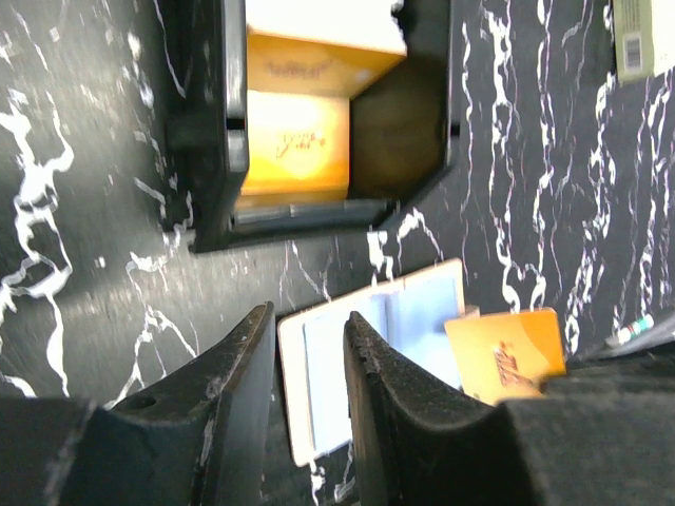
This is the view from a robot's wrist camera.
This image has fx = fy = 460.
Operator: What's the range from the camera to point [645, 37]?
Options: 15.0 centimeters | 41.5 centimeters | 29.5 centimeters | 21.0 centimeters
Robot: 41.5 centimeters
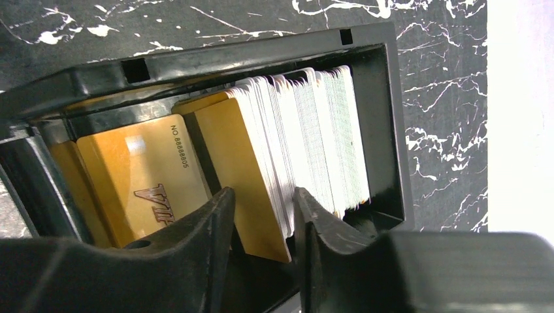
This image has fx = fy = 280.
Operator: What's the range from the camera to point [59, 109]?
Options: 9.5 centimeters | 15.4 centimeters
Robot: 9.5 centimeters
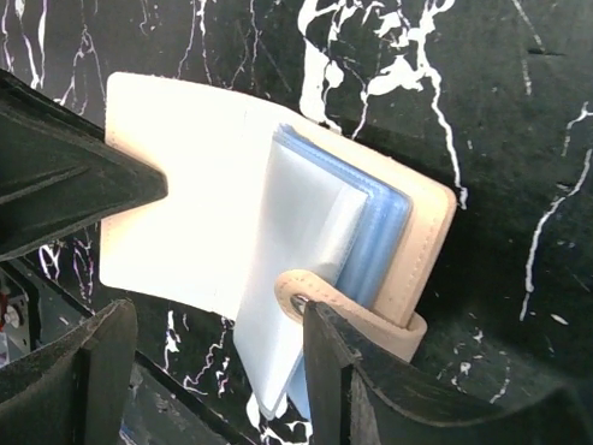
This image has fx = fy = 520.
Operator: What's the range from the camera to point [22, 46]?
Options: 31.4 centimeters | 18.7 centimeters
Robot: 31.4 centimeters
